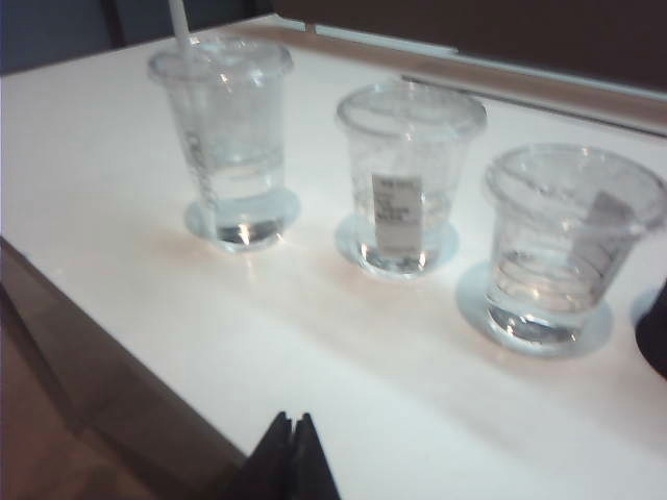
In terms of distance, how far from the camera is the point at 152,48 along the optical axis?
34.98 inches

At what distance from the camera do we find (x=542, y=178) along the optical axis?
0.828 ft

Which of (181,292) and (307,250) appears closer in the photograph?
(181,292)

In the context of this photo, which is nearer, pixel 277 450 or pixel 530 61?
pixel 277 450

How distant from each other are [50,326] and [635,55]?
60.26 inches

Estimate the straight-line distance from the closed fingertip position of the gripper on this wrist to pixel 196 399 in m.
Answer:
0.197

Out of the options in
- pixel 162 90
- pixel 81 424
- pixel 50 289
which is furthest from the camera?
pixel 81 424

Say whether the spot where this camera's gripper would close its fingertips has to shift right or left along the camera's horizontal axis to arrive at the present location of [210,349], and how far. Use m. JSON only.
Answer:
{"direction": "left", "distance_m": 0.073}

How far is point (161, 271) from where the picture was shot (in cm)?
36.7

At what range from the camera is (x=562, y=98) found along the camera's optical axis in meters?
0.648

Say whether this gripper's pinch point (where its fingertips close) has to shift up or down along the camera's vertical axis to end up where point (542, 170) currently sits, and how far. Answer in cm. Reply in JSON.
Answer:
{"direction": "up", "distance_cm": 8.0}

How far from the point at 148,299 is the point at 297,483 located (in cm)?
29.2

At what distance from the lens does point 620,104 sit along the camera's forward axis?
62.7cm

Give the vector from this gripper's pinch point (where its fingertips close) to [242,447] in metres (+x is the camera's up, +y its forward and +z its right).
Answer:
(-0.066, 0.152, -0.042)

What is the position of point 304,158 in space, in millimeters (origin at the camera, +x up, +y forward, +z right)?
(98, 519, -38)

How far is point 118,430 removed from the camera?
1.120 metres

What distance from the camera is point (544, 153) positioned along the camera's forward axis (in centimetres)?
27.3

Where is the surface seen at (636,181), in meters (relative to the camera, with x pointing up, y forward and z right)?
(0.035, 0.247, 0.154)

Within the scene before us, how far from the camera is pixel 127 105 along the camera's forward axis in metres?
0.654

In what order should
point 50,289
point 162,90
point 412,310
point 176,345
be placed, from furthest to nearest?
point 162,90 > point 50,289 > point 412,310 > point 176,345

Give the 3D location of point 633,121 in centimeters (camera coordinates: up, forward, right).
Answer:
(15.6, 58.2, 35.9)

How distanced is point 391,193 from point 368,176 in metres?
0.019

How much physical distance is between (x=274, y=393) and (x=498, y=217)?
0.532 feet

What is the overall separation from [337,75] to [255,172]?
0.455 metres

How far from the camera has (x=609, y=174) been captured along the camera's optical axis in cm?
25.4

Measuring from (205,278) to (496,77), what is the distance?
1.889ft

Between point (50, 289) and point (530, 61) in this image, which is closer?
point (50, 289)
